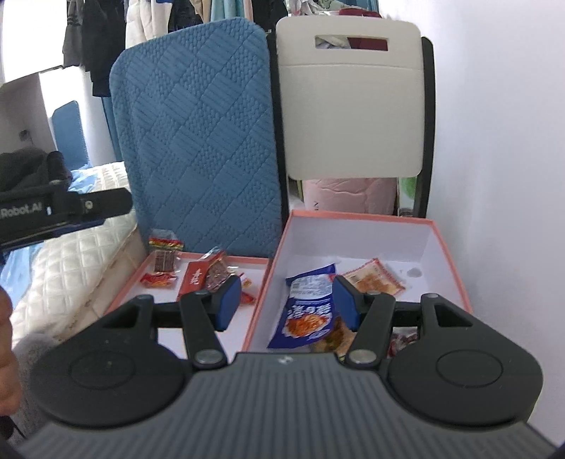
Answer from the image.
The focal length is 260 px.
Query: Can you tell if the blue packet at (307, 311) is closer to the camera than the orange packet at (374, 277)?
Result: Yes
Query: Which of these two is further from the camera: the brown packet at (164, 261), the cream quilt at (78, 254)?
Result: brown packet
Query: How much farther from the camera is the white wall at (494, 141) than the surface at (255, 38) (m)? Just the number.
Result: 0.068
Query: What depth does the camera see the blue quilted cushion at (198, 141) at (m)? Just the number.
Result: 0.477
